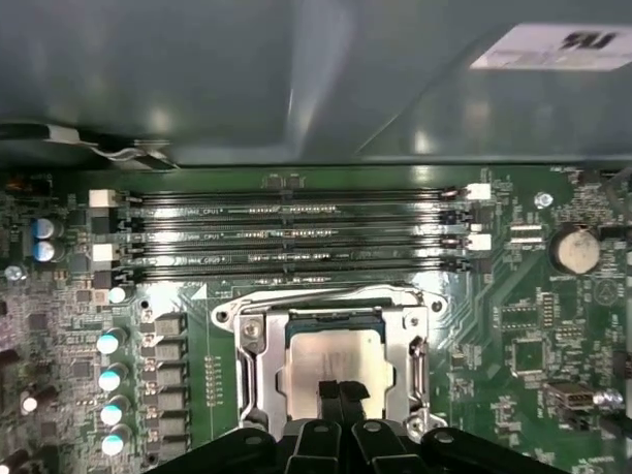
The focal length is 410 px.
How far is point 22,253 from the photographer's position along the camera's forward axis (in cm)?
16.4

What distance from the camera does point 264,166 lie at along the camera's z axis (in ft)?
0.57

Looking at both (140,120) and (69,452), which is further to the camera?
(69,452)

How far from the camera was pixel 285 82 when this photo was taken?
9.0 cm

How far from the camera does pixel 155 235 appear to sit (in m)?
0.17

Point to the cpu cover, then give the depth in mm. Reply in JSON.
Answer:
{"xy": [256, 368], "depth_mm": 170}

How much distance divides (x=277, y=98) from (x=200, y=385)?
12.7 centimetres

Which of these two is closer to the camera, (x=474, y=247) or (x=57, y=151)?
(x=57, y=151)

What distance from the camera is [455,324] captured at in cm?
18.5

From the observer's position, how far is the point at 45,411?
0.544 feet

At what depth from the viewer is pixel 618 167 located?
0.19m

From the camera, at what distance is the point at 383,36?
67 mm

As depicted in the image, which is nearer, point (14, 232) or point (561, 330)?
point (14, 232)

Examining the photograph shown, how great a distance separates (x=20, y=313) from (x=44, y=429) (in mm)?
49

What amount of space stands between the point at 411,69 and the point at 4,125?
0.11m

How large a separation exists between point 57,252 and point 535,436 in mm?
226

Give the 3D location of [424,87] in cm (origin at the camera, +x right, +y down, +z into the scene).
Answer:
(2.4, -3.3, 9.0)

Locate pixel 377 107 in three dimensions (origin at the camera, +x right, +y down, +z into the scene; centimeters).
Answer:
(1.6, -3.3, 10.5)
